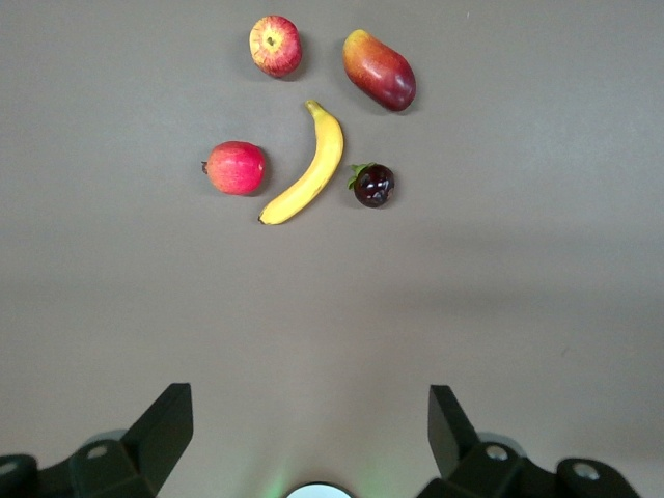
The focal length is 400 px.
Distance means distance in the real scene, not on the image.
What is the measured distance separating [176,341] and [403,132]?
49.3 centimetres

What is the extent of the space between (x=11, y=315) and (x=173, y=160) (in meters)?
0.39

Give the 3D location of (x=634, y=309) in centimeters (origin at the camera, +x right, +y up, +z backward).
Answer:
(46.5, -8.7, -61.9)

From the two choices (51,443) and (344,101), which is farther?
(51,443)

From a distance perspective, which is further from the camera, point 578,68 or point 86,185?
point 86,185

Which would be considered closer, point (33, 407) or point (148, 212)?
point (148, 212)

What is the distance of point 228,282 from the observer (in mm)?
644

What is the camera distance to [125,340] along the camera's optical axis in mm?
671

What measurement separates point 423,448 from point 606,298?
1.253 ft

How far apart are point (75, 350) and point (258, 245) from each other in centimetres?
37.1

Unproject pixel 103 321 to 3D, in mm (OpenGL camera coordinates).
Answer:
(-387, -113, -666)

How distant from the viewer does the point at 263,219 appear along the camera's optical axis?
592 mm

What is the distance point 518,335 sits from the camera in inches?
25.04

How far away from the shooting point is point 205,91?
589 millimetres

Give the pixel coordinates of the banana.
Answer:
(311, 170)

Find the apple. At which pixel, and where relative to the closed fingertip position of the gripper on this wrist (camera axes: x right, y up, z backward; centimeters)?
(275, 47), offset (-6.7, 32.9, -35.2)

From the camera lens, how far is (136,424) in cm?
11.9

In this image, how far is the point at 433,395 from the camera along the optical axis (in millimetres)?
144

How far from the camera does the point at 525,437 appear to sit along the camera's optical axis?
26.28 inches
